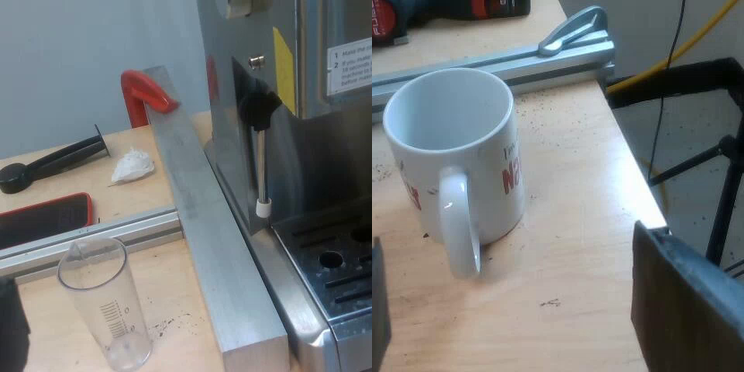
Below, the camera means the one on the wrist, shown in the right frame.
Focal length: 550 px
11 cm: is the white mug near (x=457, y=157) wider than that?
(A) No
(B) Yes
A
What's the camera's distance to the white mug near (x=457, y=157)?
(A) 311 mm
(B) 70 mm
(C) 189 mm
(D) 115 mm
A
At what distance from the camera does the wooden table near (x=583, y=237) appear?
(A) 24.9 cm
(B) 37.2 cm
B
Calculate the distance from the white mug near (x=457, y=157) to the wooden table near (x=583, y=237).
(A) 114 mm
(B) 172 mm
A
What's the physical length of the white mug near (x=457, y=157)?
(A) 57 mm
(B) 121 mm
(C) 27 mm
B
